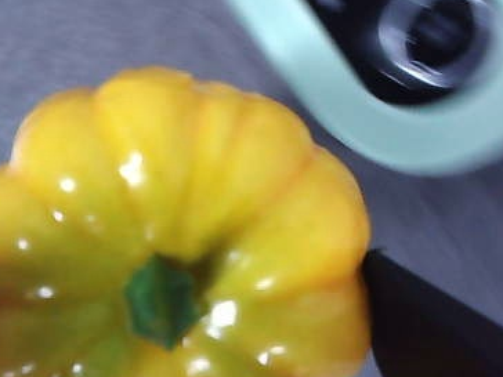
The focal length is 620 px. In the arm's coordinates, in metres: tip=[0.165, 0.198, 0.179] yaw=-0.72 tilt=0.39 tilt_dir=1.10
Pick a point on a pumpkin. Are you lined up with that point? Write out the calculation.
Pumpkin: pixel (170, 258)
Going straight down, the gripper lands at: (170, 274)
Gap right in the picture: about 0.002 m
Gap up in the picture: about 0.008 m
Picture right, in the arm's axes = (cos(yaw), sin(yaw)) = (cos(-0.72), sin(-0.72)) = (0.752, -0.659)
Picture up, in the arm's axes = (-sin(yaw), cos(yaw)) = (0.659, 0.752)
Move = gap right * picture right + gap up * picture up = 0.002 * (0.752, -0.659) + 0.008 * (0.659, 0.752) = (0.007, 0.005) m
Goal = tip + move = (0.165, 0.198) + (0.007, 0.005) = (0.172, 0.203) m
Distance to move = sqrt(0.007^2 + 0.005^2) = 0.009 m
Lined up (within 0.02 m)? 0.009 < 0.02, so yes
